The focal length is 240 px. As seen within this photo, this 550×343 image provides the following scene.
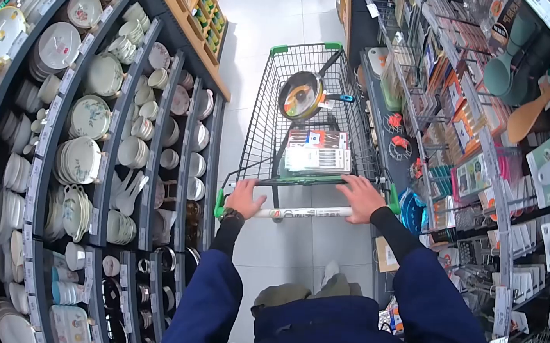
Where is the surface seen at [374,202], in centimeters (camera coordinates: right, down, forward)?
(24.9, 7.8, 56.8)

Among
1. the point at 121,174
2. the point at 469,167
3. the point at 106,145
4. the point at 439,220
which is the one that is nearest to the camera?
the point at 469,167

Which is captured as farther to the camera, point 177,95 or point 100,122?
point 177,95

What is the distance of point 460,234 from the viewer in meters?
0.648

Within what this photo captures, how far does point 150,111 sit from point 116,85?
266 mm

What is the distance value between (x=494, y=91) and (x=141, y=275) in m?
1.494

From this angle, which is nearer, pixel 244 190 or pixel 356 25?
pixel 244 190

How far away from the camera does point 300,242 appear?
5.091 ft

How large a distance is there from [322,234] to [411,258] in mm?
1194

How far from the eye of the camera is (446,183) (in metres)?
0.681

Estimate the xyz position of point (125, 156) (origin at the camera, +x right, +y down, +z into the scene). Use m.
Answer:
(-0.781, -0.074, 1.085)

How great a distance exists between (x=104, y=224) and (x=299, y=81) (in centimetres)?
114.3

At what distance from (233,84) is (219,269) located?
6.676 ft

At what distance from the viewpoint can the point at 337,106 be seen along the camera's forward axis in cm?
127.3

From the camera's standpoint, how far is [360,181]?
0.635 metres

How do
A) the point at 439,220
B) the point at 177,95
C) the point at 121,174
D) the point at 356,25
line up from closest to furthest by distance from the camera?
the point at 439,220
the point at 121,174
the point at 356,25
the point at 177,95

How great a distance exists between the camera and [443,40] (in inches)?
16.39

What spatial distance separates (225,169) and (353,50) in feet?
4.314

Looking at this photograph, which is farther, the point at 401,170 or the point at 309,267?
the point at 309,267

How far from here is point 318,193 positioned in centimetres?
167.9

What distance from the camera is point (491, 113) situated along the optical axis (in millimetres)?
382

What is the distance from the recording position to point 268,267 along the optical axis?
1528mm

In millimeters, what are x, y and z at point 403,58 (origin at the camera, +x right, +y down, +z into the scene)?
(563, -509, 881)
